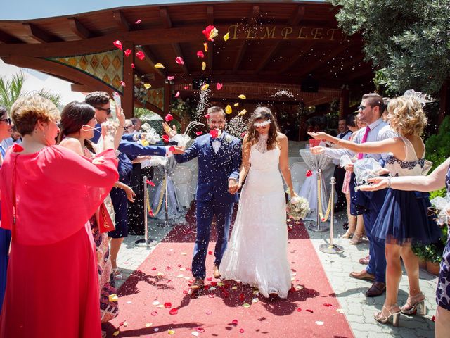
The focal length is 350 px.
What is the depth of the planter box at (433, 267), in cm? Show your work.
Edge pixels: (432, 262), (432, 274)
True size ~ 16.7 cm
Size in the image = 274 - 262 = 12 px
Depth = focal length * true size / size in the image = 350 * 16.7 / 12 = 487.1 cm
